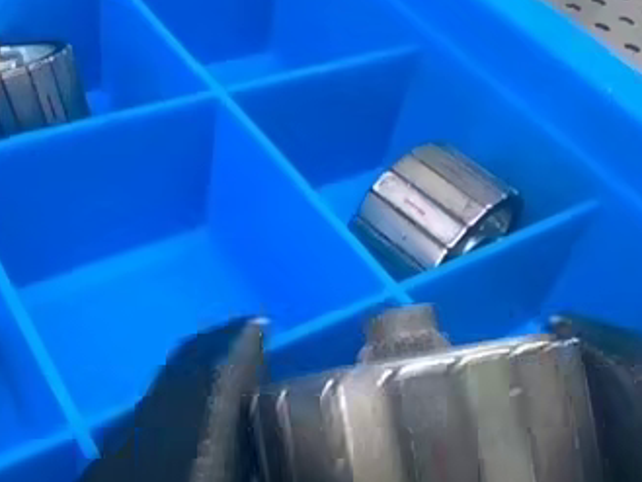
Q: What depth does the camera see the spot at pixel column 36, row 344 at?
A: ~4.0 inches
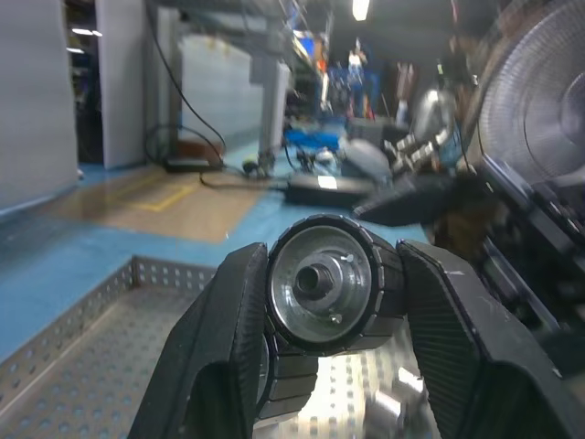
Q: What depth does the camera see the metal rollers at column 320, row 284 at?
A: ~3.7 inches
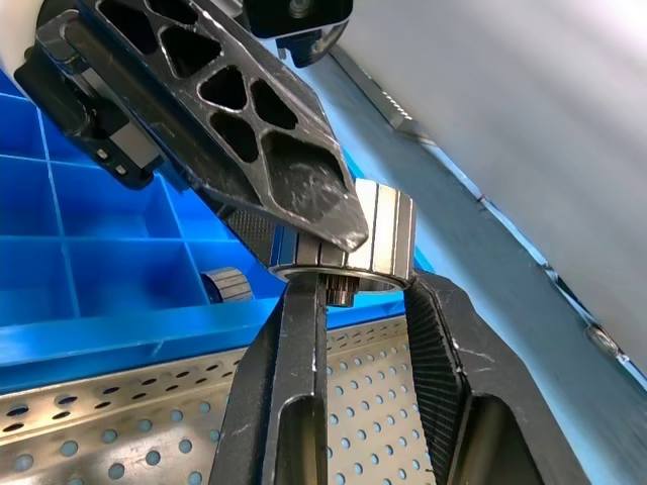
Q: What depth does the camera see the metal roller at column 383, row 230 at?
A: ~3.4 inches
